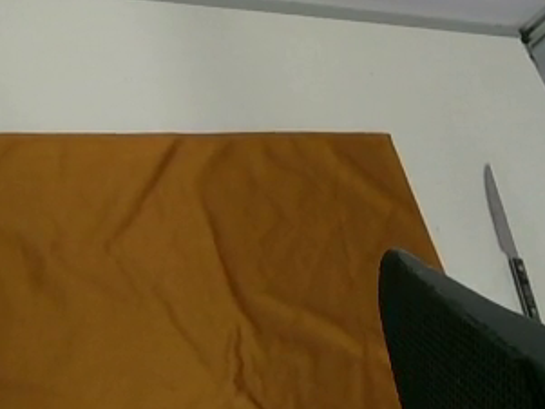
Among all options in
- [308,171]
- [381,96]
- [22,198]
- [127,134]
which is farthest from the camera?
[381,96]

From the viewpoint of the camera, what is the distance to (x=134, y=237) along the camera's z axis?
0.594m

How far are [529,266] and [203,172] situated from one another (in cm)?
38.0

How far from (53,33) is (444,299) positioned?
2.010 feet

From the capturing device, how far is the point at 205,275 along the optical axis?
0.610m

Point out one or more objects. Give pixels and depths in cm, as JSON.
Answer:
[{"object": "napkin", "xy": [178, 333], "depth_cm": 57.5}, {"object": "knife", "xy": [507, 243], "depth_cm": 80.7}]

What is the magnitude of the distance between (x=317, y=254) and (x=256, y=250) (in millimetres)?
64

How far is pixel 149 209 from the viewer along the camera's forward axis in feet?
2.014

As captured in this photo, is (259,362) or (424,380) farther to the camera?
(259,362)

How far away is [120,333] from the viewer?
0.552 metres

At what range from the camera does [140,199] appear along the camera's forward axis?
24.17 inches

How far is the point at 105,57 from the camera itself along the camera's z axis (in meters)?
0.671

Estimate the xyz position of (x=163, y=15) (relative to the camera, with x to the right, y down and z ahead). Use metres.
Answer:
(-0.115, -0.200, 0.733)

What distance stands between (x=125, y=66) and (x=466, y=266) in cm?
40.1

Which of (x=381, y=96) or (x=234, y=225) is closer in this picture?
(x=234, y=225)

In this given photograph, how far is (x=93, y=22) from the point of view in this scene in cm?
68.3

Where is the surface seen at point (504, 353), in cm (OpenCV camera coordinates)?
(2.9, 1.9, 9.8)

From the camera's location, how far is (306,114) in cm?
76.1
